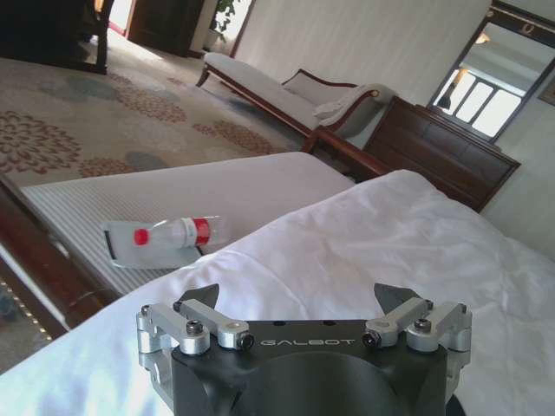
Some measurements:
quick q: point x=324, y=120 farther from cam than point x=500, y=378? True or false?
true
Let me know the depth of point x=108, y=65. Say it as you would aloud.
two hundred ninety-six centimetres
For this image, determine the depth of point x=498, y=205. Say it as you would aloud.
three hundred nineteen centimetres
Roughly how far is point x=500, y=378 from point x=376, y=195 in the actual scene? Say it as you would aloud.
fifty-nine centimetres
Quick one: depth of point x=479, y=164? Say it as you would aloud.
two hundred eighty centimetres
